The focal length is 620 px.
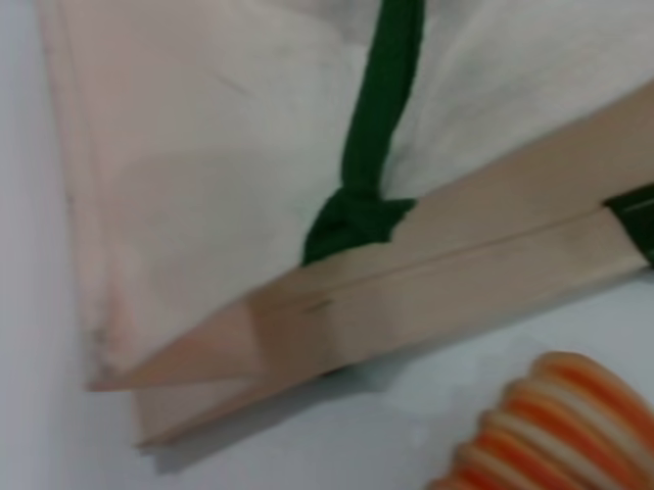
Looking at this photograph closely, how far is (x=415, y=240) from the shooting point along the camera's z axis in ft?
0.838

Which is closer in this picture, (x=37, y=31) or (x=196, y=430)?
(x=196, y=430)

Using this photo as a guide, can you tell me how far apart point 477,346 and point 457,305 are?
0.057ft

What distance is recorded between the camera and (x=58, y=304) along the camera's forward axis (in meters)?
0.245

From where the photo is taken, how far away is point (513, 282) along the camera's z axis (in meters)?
0.247

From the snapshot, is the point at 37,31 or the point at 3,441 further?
the point at 37,31

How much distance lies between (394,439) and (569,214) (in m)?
0.119

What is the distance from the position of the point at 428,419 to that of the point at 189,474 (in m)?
0.087

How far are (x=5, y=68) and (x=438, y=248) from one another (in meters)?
0.225

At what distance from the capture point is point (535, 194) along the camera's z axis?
266 millimetres

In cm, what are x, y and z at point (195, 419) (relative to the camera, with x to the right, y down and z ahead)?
(-5.0, 6.2, 22.4)

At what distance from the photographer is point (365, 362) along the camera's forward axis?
0.237m

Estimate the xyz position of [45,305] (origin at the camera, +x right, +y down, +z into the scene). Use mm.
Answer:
(-113, 23, 244)

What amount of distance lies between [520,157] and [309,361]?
5.14 inches

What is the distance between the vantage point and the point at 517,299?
24.4 centimetres

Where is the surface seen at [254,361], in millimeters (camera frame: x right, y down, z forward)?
(-29, 43, 231)

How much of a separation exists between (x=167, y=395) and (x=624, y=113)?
23.2 cm

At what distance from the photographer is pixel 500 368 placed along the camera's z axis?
236 mm

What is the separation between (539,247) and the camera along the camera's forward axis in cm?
25.4

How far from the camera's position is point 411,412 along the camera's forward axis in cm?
22.8
